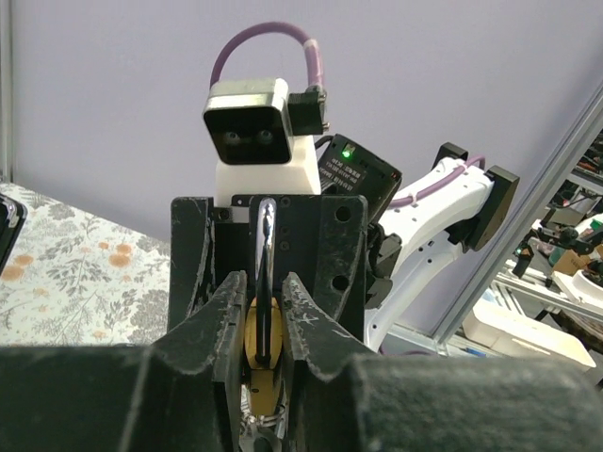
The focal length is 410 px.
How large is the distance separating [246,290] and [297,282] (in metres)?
0.02

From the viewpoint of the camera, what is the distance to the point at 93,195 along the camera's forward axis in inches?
34.06

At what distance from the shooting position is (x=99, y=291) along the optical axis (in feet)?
2.18

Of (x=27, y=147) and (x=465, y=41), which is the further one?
(x=27, y=147)

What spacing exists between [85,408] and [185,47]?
79.0 centimetres

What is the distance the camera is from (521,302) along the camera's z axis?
1.25 m

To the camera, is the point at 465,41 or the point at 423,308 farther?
the point at 423,308

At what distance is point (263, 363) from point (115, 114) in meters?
0.81

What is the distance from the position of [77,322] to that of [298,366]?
64.0 cm

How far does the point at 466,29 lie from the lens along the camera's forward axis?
660mm

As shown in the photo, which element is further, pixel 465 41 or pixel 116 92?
pixel 116 92

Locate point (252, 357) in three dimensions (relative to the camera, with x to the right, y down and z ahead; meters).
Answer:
(-0.014, 0.038, 0.115)

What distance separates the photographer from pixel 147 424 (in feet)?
0.12

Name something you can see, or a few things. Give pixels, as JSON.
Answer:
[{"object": "steel shackle", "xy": [267, 250]}]

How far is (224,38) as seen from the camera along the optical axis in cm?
70.4

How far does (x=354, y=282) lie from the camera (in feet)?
0.64

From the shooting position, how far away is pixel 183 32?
707mm

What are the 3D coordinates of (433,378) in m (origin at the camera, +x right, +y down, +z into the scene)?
(0.011, 0.012, 0.034)
